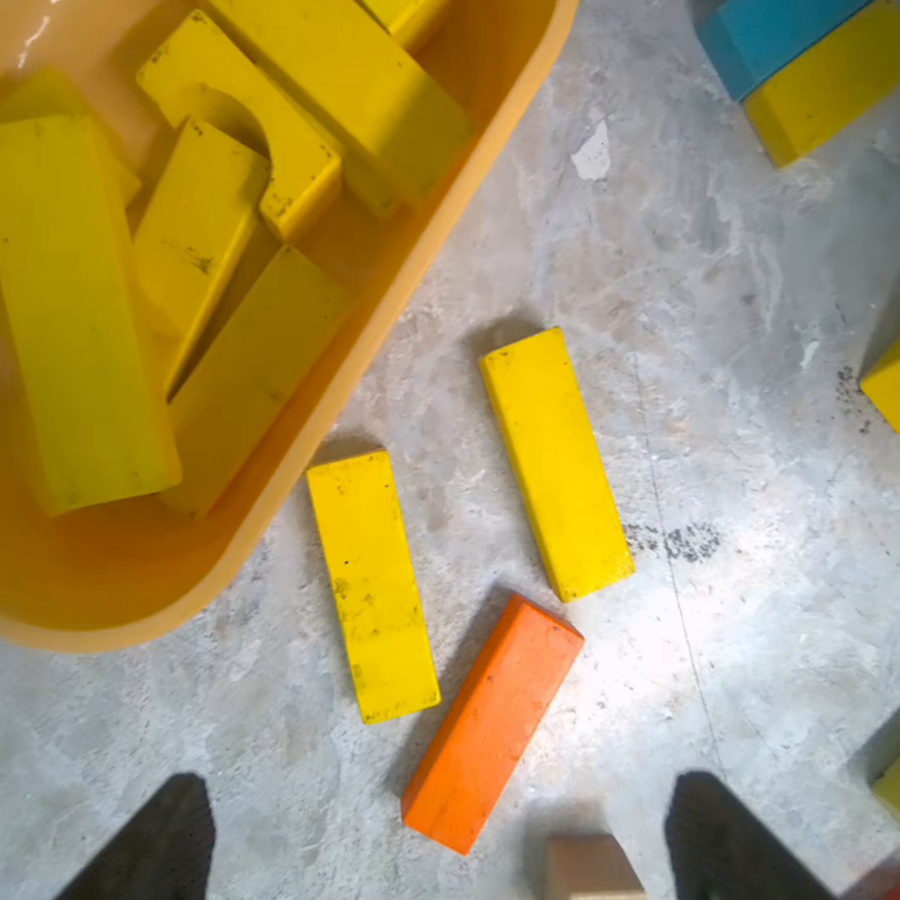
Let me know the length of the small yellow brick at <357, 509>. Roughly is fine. 3 inches.
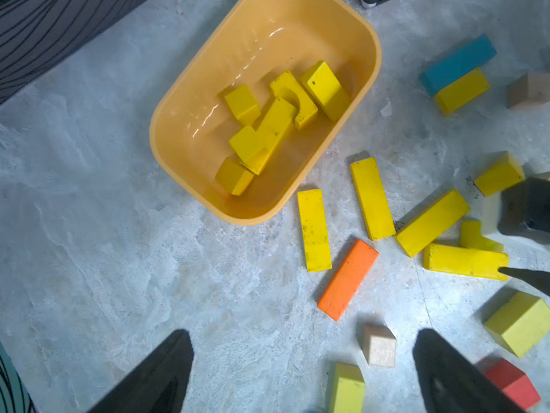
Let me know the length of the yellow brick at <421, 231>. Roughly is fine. 4 inches.
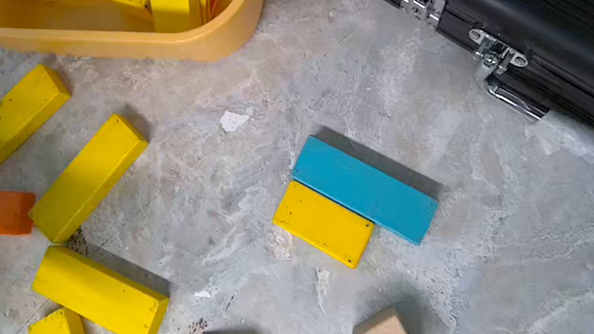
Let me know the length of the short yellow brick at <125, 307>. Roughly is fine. 4 inches.
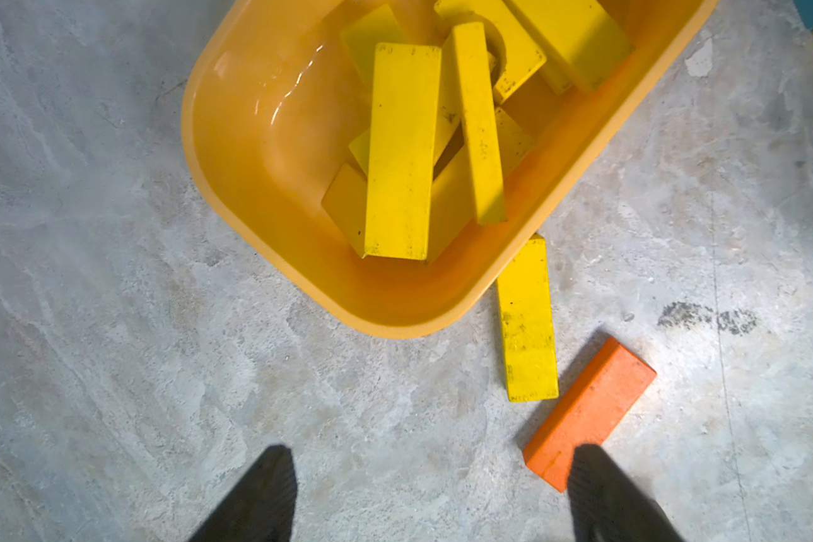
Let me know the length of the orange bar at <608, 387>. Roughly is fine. 3 inches.
